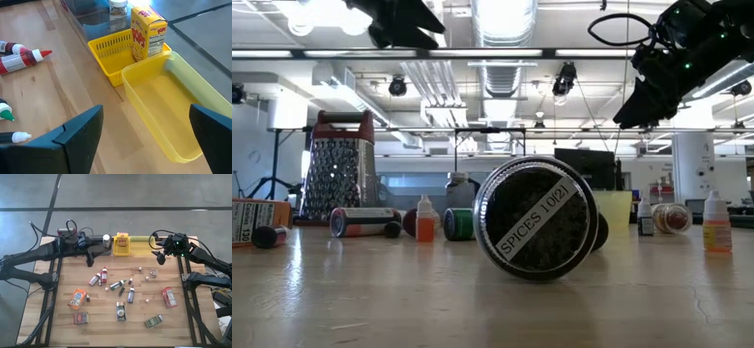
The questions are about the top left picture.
Input: distance camera the yellow box seen at (148, 31)
Options: 28 cm | 14 cm
Output: 28 cm
Input: distance camera the yellow tray seen at (175, 111)
Options: 31 cm | 17 cm | 9 cm
Output: 31 cm
Input: Relative to the hand, does the yellow tray seen at (175, 111) fall on the left or right?
Options: right | left
Output: right
Input: So if I just push forward from here, do I pass within 3.1 cm of the yellow box seen at (148, 31)?
Options: Yes | No
Output: No
